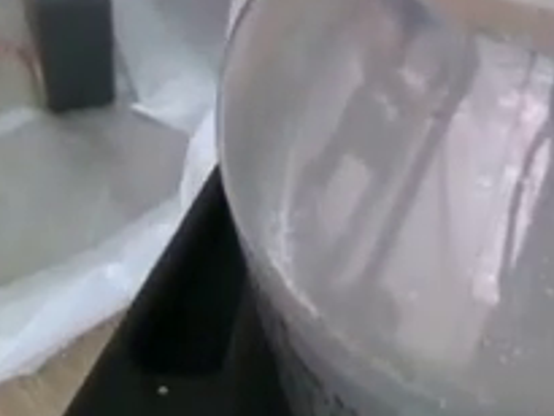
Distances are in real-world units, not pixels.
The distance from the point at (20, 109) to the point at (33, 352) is 132 mm.
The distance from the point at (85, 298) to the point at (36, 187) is 69 mm.
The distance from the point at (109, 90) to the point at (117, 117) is 15 mm.
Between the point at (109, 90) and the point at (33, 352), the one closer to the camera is the point at (33, 352).
